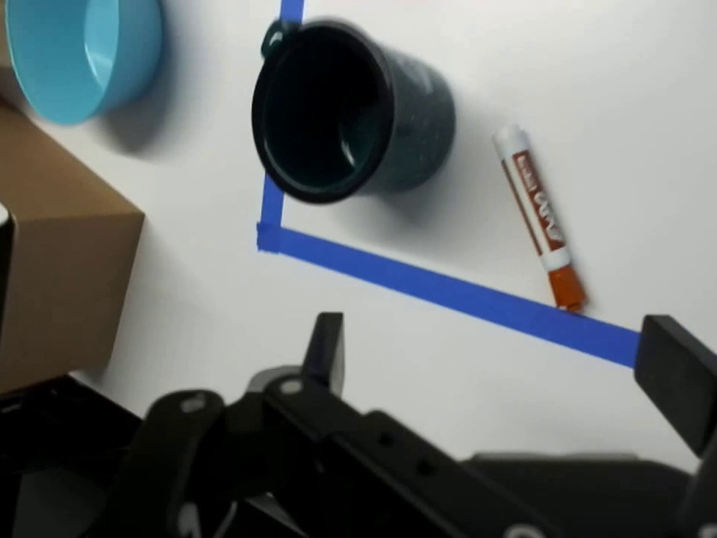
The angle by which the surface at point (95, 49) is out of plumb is 83 deg.
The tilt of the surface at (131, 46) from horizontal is 66 deg.
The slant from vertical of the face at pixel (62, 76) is 19 deg.
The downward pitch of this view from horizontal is 54 deg.
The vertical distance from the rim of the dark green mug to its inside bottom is 8.4 cm.
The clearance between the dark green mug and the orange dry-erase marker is 2.6 cm.
